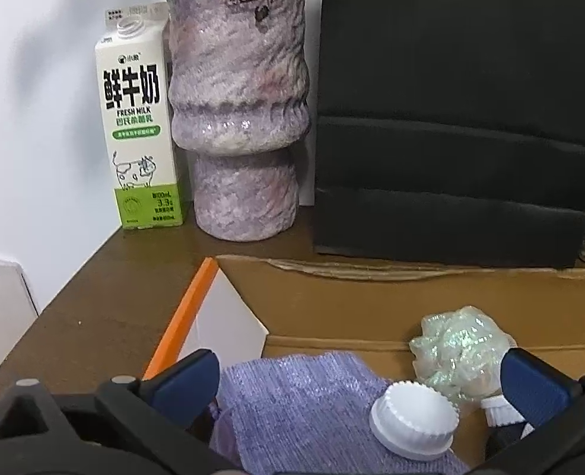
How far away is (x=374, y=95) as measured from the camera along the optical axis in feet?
1.14

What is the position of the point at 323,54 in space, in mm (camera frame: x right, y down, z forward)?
(21, -148, 338)

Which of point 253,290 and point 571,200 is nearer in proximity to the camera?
point 253,290

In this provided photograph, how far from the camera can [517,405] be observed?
0.12 m

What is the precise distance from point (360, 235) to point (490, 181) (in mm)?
128

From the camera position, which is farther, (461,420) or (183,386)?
(461,420)

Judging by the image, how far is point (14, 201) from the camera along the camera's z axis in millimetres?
649

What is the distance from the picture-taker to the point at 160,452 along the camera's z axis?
6.9 centimetres

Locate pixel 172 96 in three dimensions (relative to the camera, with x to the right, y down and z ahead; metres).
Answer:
(-0.112, -0.127, 0.382)

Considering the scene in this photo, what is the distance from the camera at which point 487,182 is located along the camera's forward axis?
35.8cm

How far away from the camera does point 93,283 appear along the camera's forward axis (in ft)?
1.28

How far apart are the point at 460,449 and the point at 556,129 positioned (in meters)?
0.27

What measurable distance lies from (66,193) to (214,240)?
32.1 centimetres

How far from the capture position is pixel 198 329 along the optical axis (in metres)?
0.24

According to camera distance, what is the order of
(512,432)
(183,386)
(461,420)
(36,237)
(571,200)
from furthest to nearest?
(36,237) → (571,200) → (461,420) → (512,432) → (183,386)

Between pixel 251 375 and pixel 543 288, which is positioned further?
pixel 543 288

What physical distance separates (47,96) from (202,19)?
0.35m

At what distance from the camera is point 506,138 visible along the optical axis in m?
0.34

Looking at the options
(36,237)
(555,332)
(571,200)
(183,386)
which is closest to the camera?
(183,386)

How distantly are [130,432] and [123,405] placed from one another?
11 millimetres

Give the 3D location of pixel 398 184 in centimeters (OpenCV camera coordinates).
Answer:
(9.2, -4.6, 37.8)

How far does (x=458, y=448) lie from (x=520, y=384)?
0.13 meters

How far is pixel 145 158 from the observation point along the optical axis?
17.24 inches
